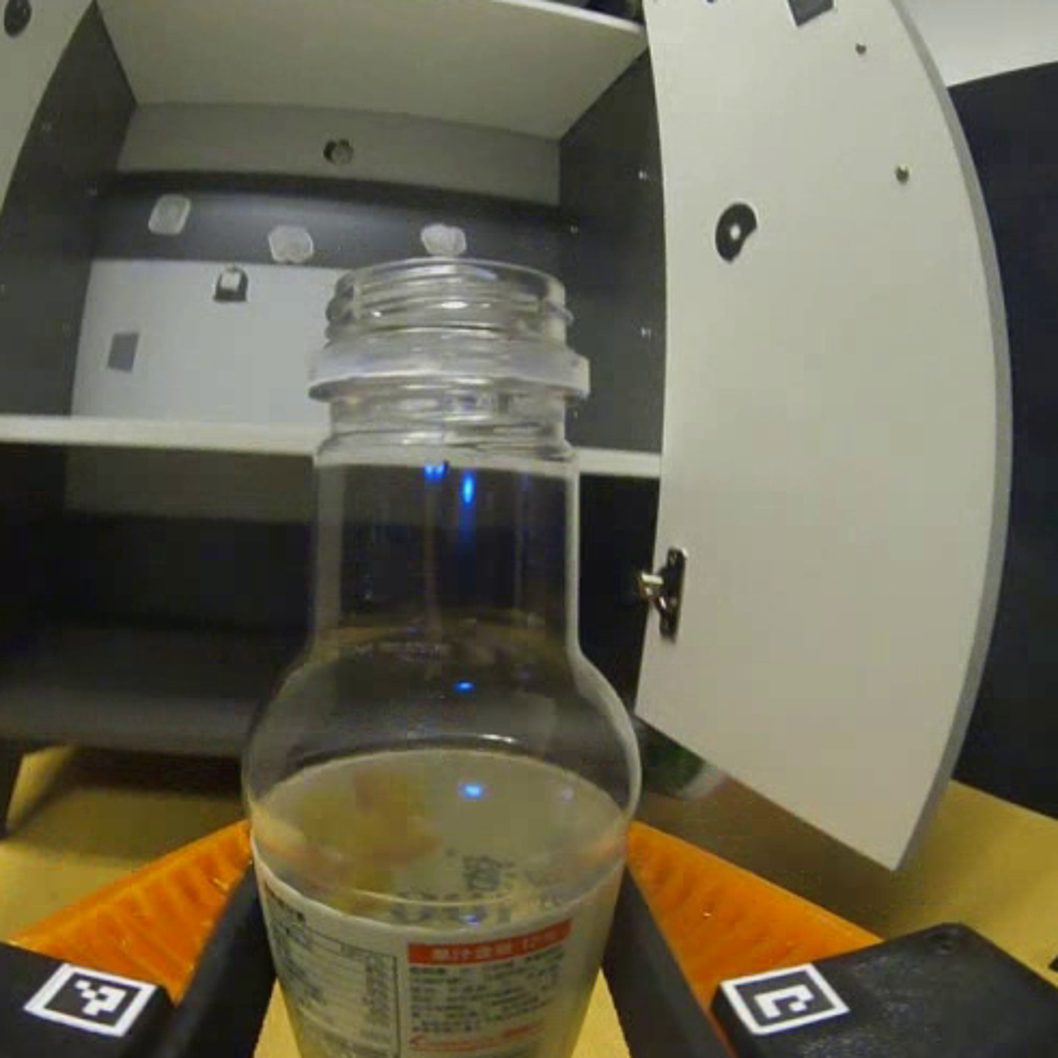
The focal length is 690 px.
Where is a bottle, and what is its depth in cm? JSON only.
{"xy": [444, 768], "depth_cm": 8.3}
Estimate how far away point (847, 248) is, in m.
0.26
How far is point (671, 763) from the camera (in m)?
0.52
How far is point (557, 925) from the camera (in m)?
0.08
